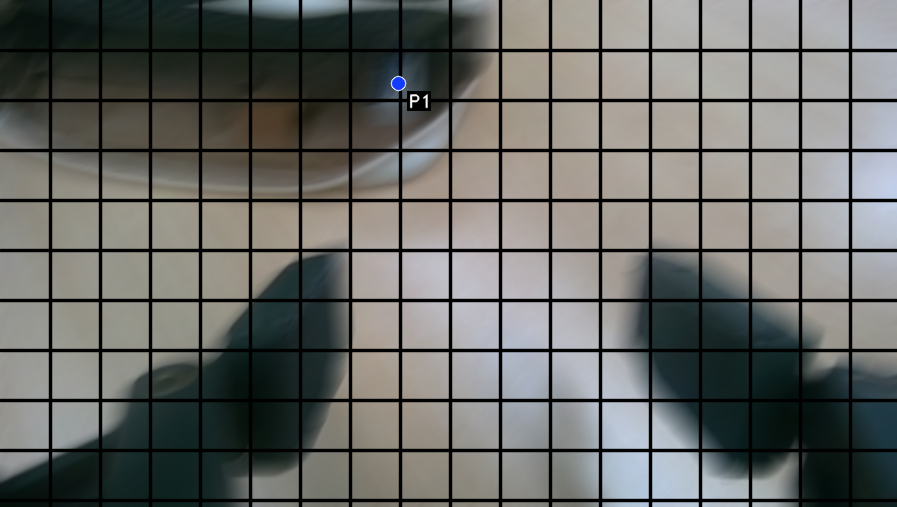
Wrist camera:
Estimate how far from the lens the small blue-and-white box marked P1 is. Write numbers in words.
Seven inches
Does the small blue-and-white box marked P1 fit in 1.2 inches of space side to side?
Yes
